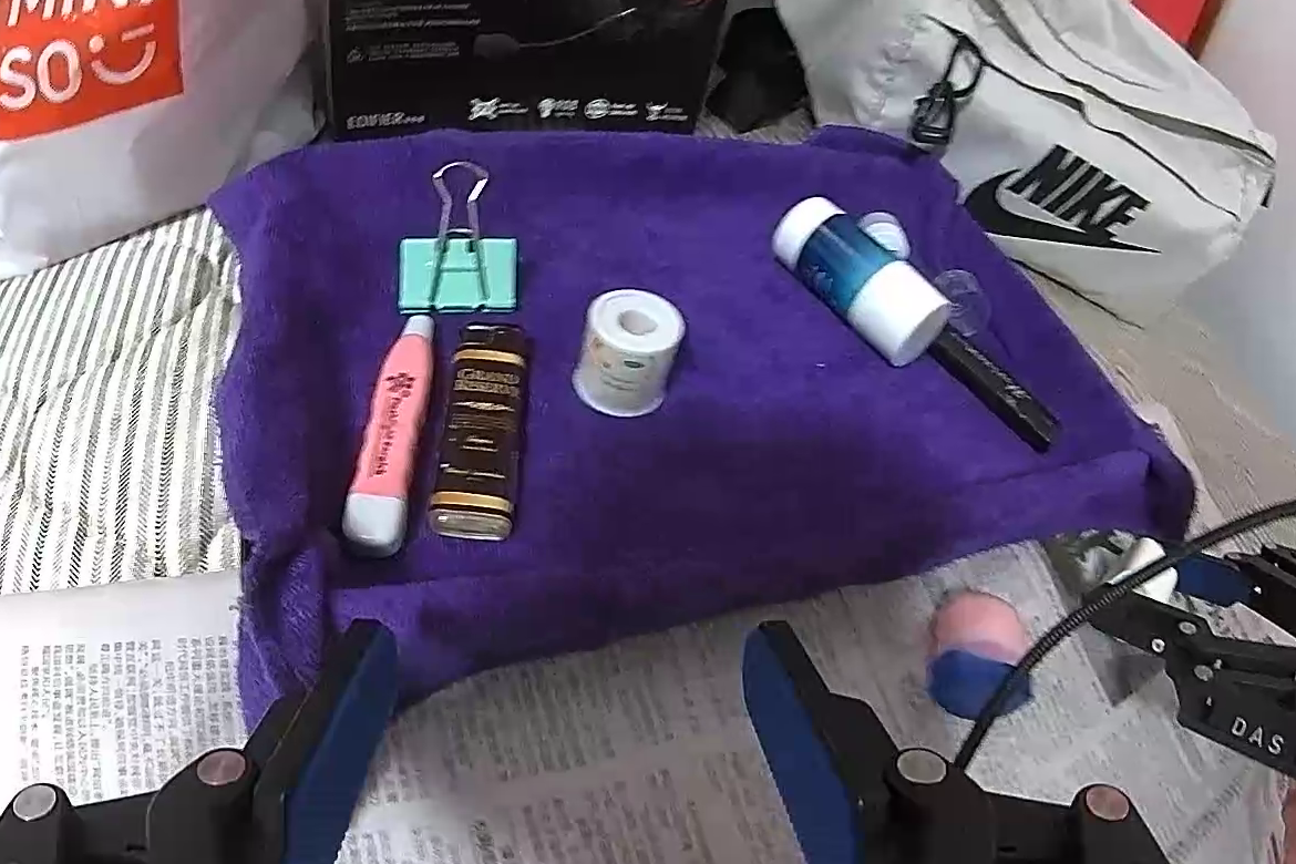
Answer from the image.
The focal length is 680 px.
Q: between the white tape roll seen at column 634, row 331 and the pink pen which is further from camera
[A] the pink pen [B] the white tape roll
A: [B]
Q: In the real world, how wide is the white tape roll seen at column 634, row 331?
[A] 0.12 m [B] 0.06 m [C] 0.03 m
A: [C]
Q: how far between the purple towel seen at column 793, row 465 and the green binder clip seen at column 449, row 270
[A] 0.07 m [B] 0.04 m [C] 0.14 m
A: [C]
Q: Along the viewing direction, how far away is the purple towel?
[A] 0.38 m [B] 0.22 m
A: [B]
